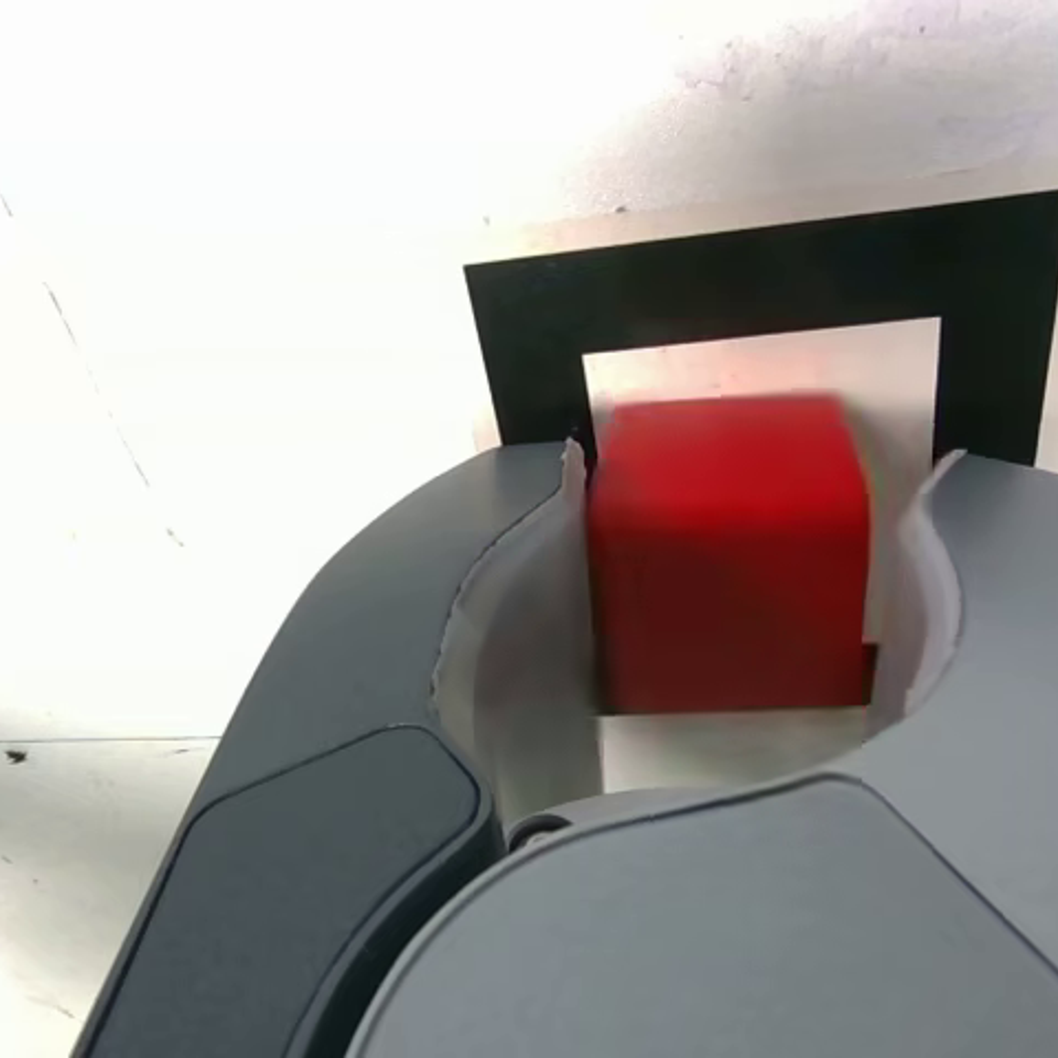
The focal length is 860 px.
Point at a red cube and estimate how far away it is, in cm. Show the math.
Position in the image: (728, 505)
Edge pixels: (591, 561), (869, 548)
Apparent size = √((869 - 591)² + (561 - 548)²) = 278 px
Real size ≈ 3.8 cm
Distance from the camera = focal length · real size / apparent size = 860 · 3.8 / 278 = 11.8 cm
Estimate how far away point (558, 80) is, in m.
0.131
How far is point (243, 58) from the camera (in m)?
0.134
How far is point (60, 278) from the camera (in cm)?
15.8
